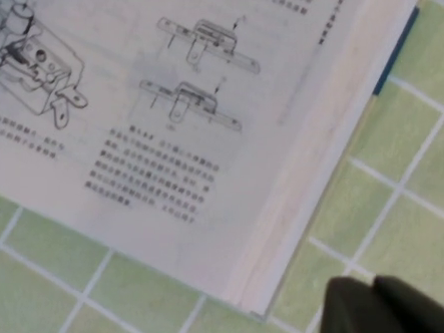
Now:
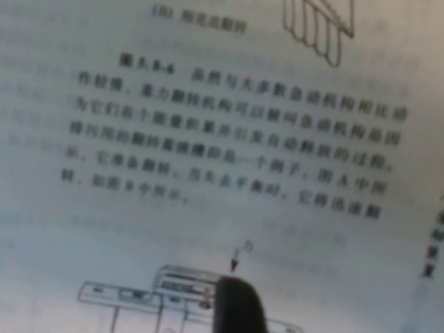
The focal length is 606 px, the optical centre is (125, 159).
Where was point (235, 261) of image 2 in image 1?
[235, 24]
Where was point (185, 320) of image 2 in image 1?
[204, 50]
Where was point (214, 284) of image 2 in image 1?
[223, 34]
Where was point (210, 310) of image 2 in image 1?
[218, 47]
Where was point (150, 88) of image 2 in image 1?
out of view
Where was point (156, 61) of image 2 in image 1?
out of view
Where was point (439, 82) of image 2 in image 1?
out of view
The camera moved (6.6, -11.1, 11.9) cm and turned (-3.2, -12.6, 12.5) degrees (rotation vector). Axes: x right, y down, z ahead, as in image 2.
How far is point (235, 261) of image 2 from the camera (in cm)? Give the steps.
Match in image 1: (235, 24)
Lens distortion: small
Without the rotation = (235, 24) rotated by (3.2, 12.6, -12.5) degrees = (343, -59)
Parallax in y = -59 − 261 = -320 px
Pixels from centre = -59 − 159 = -218 px
Depth = (focal length × move down − pixels from centre × move ahead) ÷ parallax = (606 × (-11.1) − (-218) × 11.9) ÷ (-320) = (-6726.6 − (-2594.2)) ÷ (-320) = -4132.4 ÷ (-320) = 12.9 cm
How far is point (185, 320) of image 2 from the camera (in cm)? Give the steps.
Match in image 1: (204, 50)
Lens distortion: small
Without the rotation = (204, 50) rotated by (3.2, 12.6, -12.5) degrees = (315, -22)
Parallax in y = -22 − 320 = -342 px
Pixels from centre = -22 − 159 = -181 px
Depth = (focal length × move down − pixels from centre × move ahead) ÷ parallax = (606 × (-11.1) − (-181) × 11.9) ÷ (-342) = (-6726.6 − (-2153.9)) ÷ (-342) = -4572.7 ÷ (-342) = 13.4 cm
